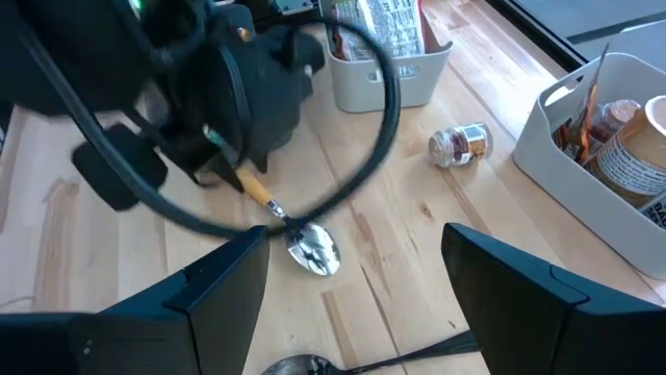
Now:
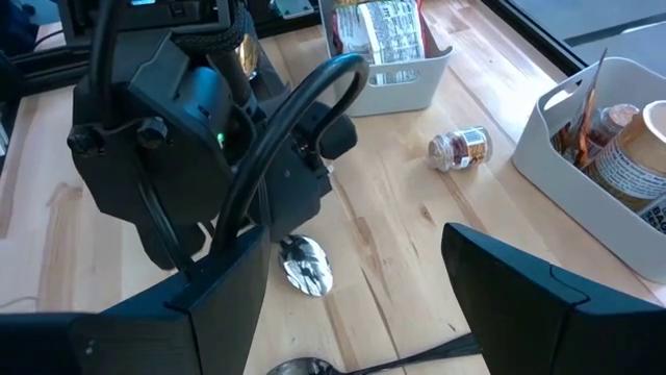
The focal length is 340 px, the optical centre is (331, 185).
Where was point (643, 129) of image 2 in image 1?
[645, 125]
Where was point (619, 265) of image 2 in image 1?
[620, 261]
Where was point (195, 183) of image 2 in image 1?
moved
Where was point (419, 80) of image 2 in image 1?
[419, 76]
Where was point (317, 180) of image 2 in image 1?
moved
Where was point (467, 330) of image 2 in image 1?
[466, 328]
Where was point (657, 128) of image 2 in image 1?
[659, 123]
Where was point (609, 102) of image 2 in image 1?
[610, 98]
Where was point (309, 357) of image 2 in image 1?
[308, 354]
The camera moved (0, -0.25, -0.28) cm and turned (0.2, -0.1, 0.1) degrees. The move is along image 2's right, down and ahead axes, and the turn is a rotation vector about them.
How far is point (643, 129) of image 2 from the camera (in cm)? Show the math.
Same point in image 1: (645, 125)
Lens distortion: small
With the camera's turn undone = (645, 125) rotated by (-0.2, 0.1, -0.1) degrees = (646, 126)
Disparity in x = 646 − 643 = 3 px, too small to triangulate
Depth by eye ≈ 25.3 cm
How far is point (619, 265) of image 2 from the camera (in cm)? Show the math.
Same point in image 1: (620, 261)
Lens distortion: small
With the camera's turn undone = (620, 261) rotated by (-0.2, 0.1, -0.1) degrees = (621, 262)
Disparity in y = 262 − 265 = -3 px, too small to triangulate
Depth by eye ≈ 31.0 cm
